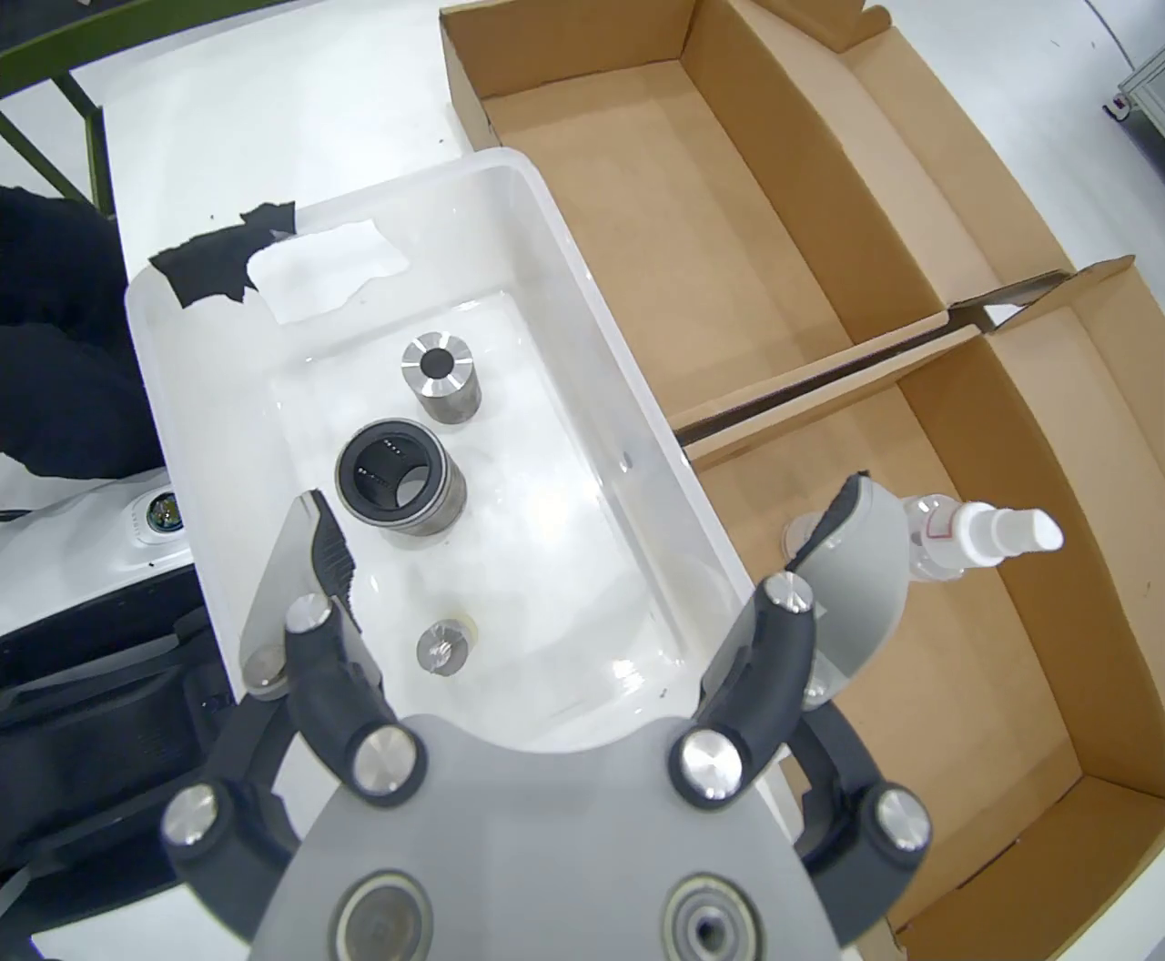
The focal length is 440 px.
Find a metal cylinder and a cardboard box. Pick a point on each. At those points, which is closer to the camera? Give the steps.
Metal cylinder: at (439, 369), depth ~ 23.2 cm
Cardboard box: at (770, 188), depth ~ 32.6 cm
Comparison: 23.2 < 32.6
Closer to the camera: metal cylinder
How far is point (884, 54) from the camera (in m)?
0.383
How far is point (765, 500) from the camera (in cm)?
27.8
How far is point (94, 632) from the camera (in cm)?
47.7
